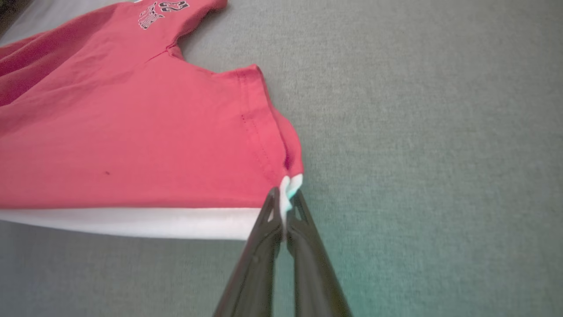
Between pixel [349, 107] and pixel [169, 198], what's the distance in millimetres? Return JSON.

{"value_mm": 149}

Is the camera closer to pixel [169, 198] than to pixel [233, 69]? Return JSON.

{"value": true}

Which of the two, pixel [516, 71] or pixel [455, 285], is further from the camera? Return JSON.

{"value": "pixel [516, 71]"}

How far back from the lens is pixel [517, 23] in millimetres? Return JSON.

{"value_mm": 180}

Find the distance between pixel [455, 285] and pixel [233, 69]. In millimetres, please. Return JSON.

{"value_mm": 220}

